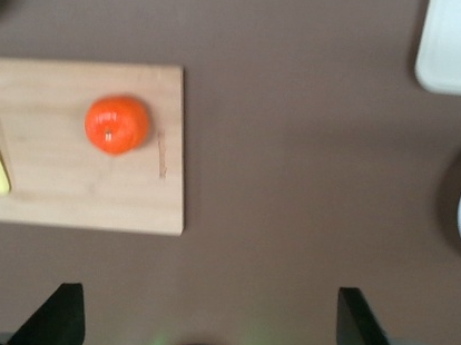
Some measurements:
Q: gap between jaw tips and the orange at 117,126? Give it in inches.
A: approx 15.0 inches
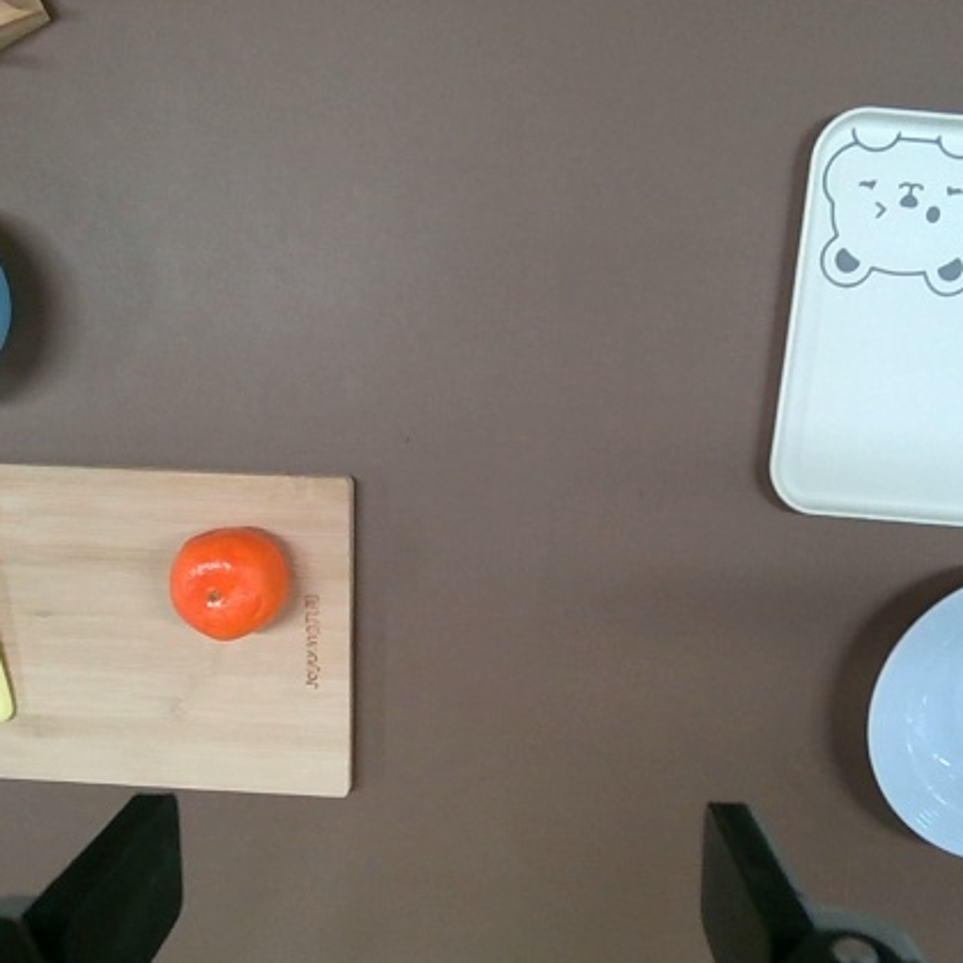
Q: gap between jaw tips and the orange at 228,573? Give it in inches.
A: approx 17.3 inches
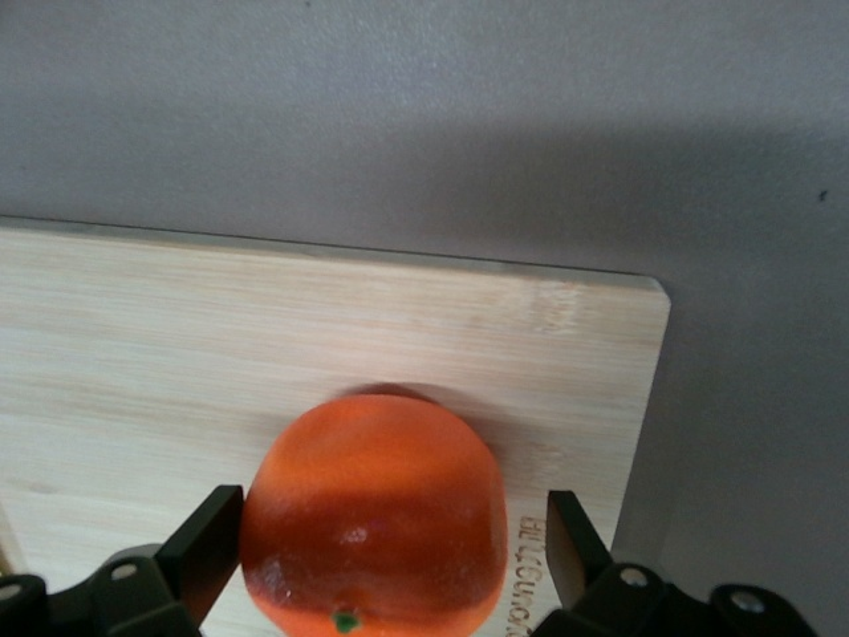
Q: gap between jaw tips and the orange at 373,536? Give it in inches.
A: approx 1.8 inches
